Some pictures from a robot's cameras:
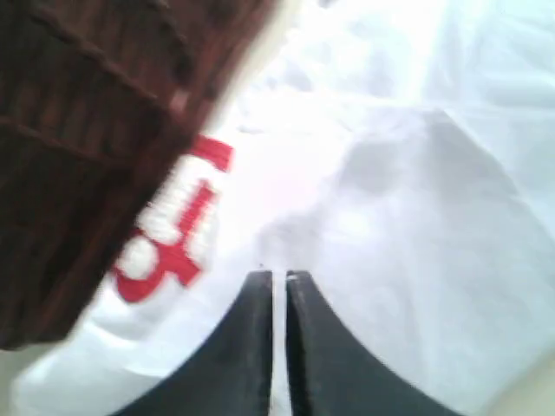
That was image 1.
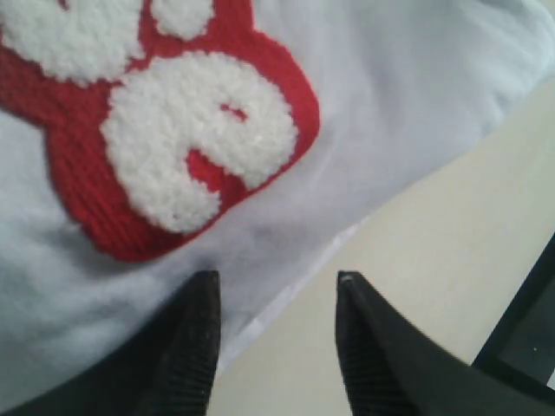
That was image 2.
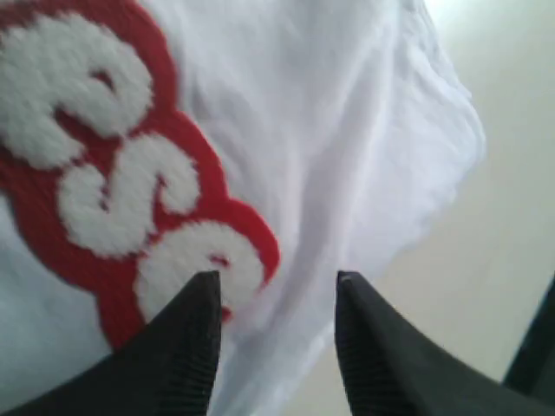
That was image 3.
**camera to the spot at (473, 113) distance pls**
30.9 cm

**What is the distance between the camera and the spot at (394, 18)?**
25.2 cm

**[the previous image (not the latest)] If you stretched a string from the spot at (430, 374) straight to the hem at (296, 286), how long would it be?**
11.7 cm

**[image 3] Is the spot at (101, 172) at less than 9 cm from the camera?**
No

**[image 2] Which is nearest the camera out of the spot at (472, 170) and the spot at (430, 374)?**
The spot at (430, 374)

